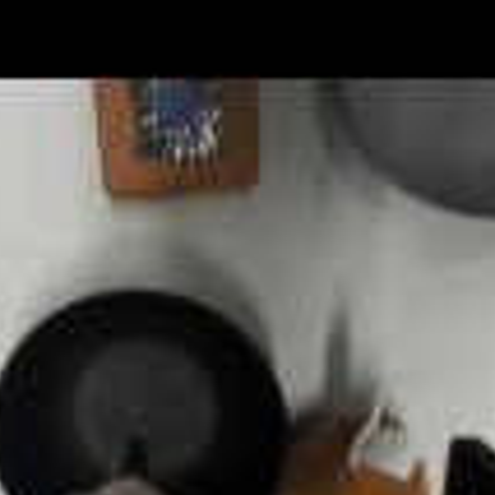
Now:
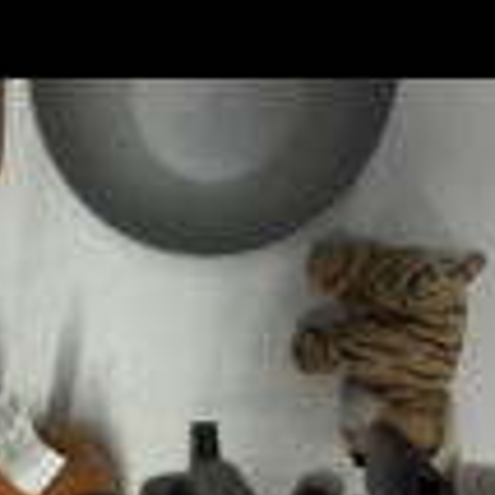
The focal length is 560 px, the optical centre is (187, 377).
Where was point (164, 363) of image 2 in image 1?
[434, 334]
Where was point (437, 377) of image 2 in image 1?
out of view
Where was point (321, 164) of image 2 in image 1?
out of view
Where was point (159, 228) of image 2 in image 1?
[462, 201]
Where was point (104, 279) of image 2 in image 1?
[368, 266]
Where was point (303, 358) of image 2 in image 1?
out of view
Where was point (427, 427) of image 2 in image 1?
out of view
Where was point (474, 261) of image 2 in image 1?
out of view
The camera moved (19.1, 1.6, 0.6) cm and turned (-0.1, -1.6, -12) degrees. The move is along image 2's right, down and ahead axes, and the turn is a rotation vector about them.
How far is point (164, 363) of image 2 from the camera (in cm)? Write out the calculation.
Match in image 1: (434, 334)
Lens distortion: small
With the camera's turn undone = (434, 334) rotated by (0.1, 1.6, 12) degrees = (457, 387)
Disparity in x = 457 - 164 = 293 px
Pixels from centre = 457 - 187 = 270 px
Depth = (focal length * move right - pixels from centre * move ahead) / disparity = (560 * 19.1 - 270 * 0.6) / 293 = (10696 - 162) / 293 = 10534 / 293 = 36.0 cm
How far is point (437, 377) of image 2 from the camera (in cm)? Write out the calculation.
Match in image 1: out of view, so can't triangulate
Depth: about 30.3 cm
